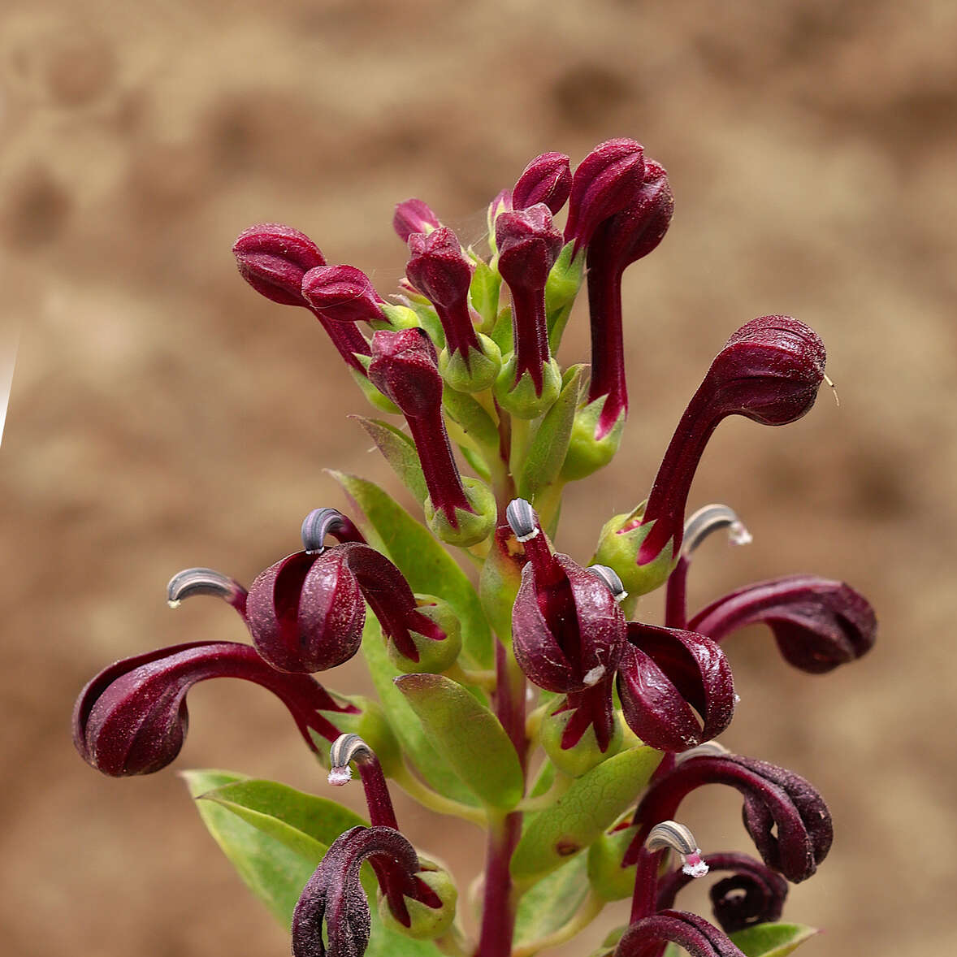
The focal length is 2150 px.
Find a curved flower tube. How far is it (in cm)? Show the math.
Location: (158, 694)
Edges: (72, 720), (318, 683)
Apparent span = sqrt((318 - 72)**2 + (720 - 683)**2) = 249 px
True span ~ 2.0 cm
Distance = focal length * true span / apparent span = 2150 * 2.0 / 249 = 17.3 cm
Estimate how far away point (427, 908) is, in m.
0.177
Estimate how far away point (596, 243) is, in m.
0.179
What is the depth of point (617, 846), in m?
0.183
